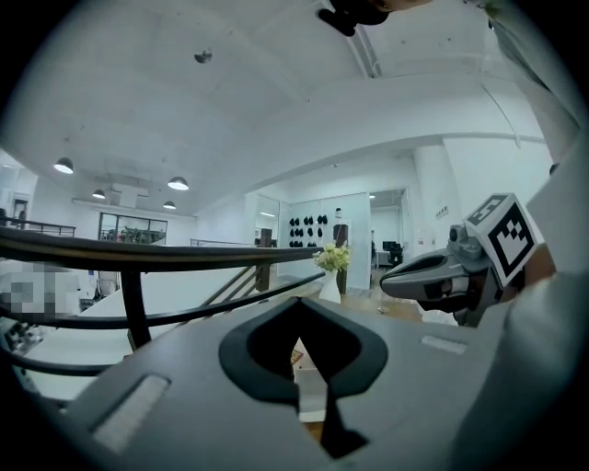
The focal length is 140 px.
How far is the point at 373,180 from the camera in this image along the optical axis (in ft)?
9.810

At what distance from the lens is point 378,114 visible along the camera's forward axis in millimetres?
1196

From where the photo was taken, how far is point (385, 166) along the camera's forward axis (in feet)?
9.235

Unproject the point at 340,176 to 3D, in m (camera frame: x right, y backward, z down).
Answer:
(1.180, -3.475, -1.509)

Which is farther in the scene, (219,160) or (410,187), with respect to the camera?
(219,160)

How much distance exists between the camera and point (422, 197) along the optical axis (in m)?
2.218

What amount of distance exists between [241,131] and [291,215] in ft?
9.006

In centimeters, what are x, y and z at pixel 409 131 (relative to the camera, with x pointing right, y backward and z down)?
(117.2, -100.1, -105.3)

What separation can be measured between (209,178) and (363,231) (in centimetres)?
483.1

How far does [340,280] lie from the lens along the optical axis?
1496mm

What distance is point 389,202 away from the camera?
4103 millimetres

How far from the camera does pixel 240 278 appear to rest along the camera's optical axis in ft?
6.727

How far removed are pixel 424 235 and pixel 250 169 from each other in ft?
10.920

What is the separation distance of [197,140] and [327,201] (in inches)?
148.22

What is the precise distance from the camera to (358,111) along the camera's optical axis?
135.6 centimetres

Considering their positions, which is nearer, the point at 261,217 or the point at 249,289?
the point at 249,289

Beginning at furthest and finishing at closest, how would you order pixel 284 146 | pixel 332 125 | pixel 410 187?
pixel 410 187
pixel 284 146
pixel 332 125
